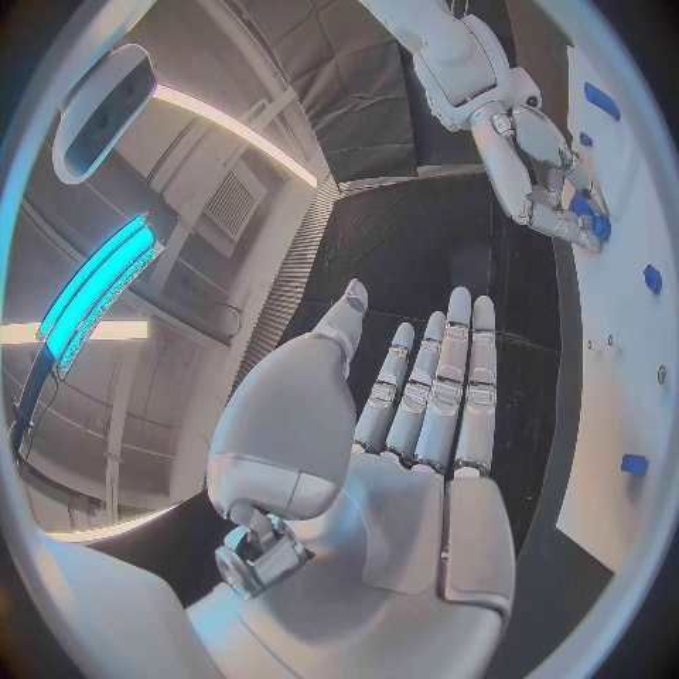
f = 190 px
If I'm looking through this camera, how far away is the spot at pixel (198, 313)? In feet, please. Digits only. 6.5
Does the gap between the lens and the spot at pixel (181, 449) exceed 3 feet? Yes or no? yes
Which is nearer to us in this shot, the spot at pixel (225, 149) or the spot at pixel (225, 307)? spot at pixel (225, 149)
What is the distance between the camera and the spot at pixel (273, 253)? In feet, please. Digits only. 6.4
